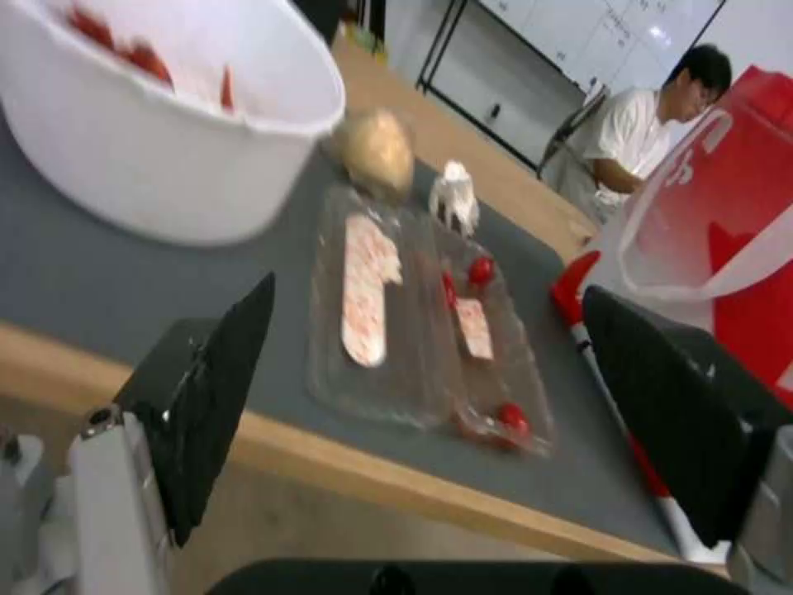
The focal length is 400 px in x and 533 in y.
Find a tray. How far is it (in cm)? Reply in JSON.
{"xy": [414, 387], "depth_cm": 31.5}
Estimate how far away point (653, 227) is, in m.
0.41
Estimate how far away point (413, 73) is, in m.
2.99
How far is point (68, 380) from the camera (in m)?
0.20
